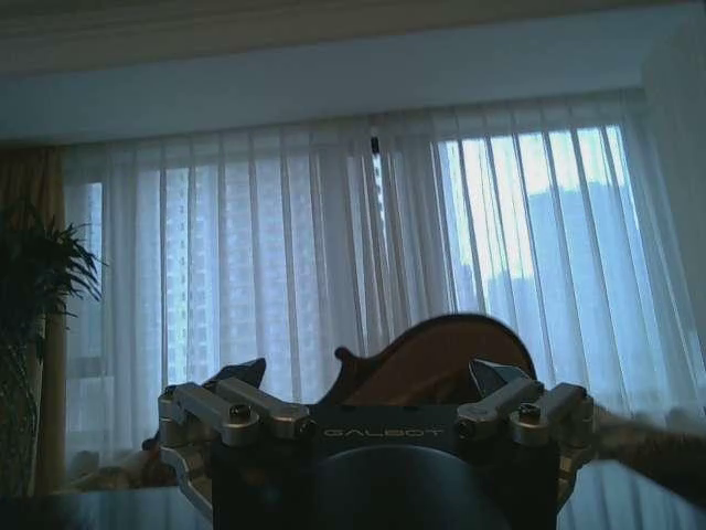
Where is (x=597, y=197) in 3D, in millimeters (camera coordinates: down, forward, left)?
(-424, 2542, -1478)

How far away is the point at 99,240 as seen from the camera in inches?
105.48

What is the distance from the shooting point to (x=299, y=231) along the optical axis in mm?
2597

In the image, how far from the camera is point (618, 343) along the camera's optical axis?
7.893 ft

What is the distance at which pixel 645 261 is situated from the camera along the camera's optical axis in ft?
8.15

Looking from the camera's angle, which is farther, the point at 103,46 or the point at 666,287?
the point at 666,287

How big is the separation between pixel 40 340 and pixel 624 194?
3239mm

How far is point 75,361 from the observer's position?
2.58 metres

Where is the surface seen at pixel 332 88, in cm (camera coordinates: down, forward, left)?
(-92.3, 221.2, 8.0)

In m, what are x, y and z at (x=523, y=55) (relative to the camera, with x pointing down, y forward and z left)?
(-1.014, 2.038, -0.834)

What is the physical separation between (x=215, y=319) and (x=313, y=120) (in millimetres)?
1358

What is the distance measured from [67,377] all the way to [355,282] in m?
1.80

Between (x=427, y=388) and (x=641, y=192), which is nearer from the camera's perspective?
(x=427, y=388)

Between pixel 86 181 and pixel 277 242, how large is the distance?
1327mm

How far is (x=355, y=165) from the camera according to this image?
2653mm

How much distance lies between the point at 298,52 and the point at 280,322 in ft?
4.67

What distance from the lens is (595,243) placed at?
8.173 ft

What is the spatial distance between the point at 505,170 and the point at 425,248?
2.260 feet

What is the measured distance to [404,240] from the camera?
2.58 meters

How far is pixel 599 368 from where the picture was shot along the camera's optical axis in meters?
2.38
